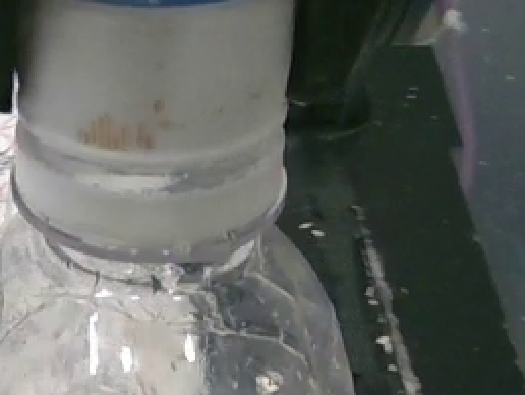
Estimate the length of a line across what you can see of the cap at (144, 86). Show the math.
Physical size ~ 2.6 cm
Opposite edges: (21, 83), (284, 91)
Size in pixels = sqrt((284 - 21)**2 + (91 - 83)**2) = 263 px
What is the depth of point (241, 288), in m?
0.095
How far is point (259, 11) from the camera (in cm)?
7.4
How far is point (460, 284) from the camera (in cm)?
36.6
